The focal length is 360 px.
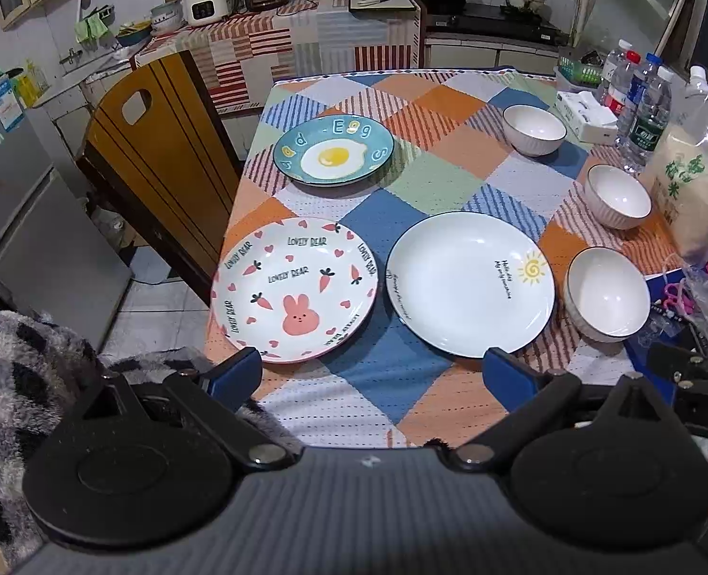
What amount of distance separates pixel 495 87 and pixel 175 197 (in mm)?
753

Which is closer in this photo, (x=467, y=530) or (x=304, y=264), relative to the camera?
(x=467, y=530)

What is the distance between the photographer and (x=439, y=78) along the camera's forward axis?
0.717 meters

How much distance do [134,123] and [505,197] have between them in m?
0.670

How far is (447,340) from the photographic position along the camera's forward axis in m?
0.370

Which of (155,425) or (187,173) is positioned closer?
(155,425)

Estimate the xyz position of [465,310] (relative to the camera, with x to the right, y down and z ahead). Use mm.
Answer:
(128, 27, 396)

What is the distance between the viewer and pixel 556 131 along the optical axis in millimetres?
513

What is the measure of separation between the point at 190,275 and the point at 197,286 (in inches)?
1.67

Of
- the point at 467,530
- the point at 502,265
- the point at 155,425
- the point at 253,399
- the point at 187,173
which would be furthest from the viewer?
the point at 187,173

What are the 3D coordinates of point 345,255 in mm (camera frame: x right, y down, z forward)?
(-11, -40, 442)

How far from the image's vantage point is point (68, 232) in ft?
3.265

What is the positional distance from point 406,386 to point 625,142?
24.42 inches

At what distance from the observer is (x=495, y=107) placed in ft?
2.087

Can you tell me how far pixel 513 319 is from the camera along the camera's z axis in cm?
38.0

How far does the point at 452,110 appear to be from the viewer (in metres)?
0.637

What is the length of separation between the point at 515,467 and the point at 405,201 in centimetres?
48.0

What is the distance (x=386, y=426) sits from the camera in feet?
1.094

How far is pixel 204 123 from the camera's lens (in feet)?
2.315

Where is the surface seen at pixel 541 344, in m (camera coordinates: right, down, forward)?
(0.215, 0.068, 0.368)

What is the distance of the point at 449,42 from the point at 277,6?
2.699ft

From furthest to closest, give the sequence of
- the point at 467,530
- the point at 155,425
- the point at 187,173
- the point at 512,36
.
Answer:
the point at 512,36
the point at 187,173
the point at 155,425
the point at 467,530

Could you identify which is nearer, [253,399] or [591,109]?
[253,399]
